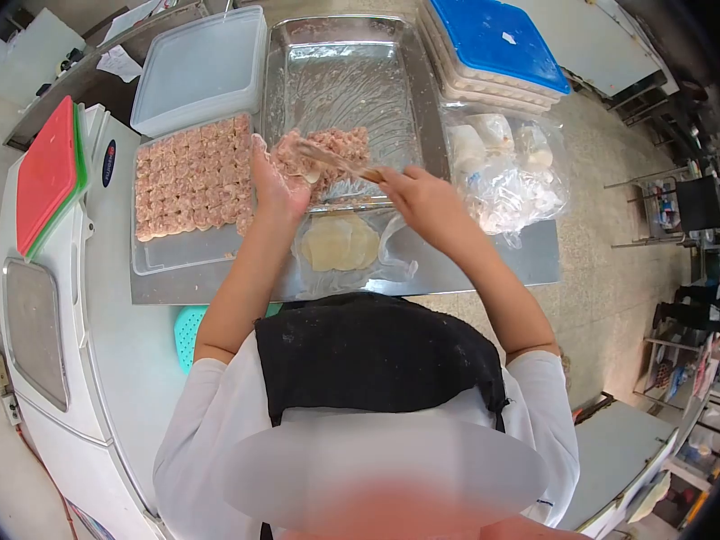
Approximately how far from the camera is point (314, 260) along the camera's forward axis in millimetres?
497

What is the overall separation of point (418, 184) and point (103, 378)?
31.46 inches

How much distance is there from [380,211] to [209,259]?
346 millimetres

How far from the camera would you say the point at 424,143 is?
495mm

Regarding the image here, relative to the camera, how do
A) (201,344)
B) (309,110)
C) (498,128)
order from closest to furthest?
(201,344)
(498,128)
(309,110)

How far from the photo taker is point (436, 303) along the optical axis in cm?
133.7

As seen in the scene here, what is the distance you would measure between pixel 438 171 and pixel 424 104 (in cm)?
15.1

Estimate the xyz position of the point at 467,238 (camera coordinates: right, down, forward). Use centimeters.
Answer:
(11.9, -3.5, 28.9)

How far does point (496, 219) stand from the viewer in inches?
19.26

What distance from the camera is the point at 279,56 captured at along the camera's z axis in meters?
0.452

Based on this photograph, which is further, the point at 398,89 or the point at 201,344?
the point at 398,89

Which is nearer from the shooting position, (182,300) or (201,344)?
(201,344)

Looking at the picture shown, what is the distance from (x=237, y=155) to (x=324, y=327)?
15.32 inches

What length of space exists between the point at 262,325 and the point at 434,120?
0.458m

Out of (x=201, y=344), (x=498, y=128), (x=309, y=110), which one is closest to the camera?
(x=201, y=344)

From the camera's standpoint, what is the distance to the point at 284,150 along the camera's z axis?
13.59 inches

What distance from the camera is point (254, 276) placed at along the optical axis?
31.8cm

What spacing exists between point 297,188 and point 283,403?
274mm

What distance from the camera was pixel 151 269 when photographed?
47.3 cm

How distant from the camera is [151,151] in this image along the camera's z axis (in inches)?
17.11

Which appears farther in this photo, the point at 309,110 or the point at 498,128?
the point at 309,110

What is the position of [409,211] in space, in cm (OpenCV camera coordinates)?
(5.7, -6.7, 31.2)

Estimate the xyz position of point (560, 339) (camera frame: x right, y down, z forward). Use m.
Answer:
(1.287, 0.433, 1.388)
